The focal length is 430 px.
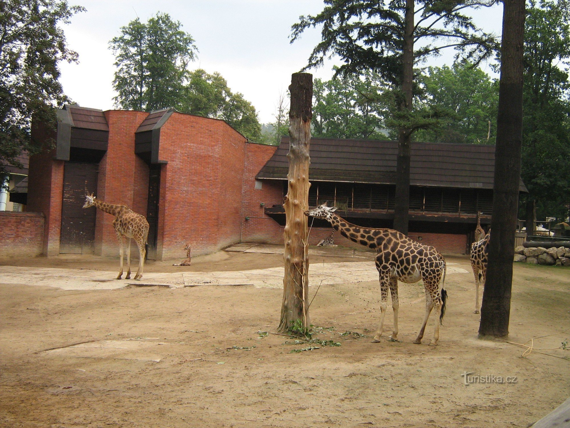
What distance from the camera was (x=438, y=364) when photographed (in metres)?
5.94

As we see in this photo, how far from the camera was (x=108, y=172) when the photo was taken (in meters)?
19.7

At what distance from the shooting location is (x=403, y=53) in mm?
21422

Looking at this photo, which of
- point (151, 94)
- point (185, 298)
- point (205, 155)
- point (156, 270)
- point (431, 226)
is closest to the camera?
point (185, 298)

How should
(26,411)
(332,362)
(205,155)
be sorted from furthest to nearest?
1. (205,155)
2. (332,362)
3. (26,411)

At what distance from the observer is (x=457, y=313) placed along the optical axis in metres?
11.0

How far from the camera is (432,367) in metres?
5.82

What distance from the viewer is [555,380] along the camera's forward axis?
5516 mm

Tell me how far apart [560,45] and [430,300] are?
28.1m

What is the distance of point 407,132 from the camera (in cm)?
2064

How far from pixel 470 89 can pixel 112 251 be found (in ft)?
148

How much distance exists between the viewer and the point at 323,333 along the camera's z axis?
8.41 m

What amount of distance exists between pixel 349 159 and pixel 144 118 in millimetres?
11258

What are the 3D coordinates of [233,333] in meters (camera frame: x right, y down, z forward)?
(-0.99, 2.31, 8.33)

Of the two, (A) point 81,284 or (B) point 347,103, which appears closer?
(A) point 81,284

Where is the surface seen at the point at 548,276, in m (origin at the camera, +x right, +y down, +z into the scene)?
(9.84, 2.34, 16.09)

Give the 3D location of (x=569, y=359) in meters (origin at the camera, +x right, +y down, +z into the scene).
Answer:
(4.25, 2.17, 6.46)

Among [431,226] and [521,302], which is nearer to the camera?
[521,302]

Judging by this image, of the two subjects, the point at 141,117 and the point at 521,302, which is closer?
the point at 521,302

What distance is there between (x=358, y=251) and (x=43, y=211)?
14.9 meters

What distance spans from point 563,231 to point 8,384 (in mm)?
35250

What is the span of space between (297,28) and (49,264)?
1537 cm

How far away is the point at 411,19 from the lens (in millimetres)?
21094
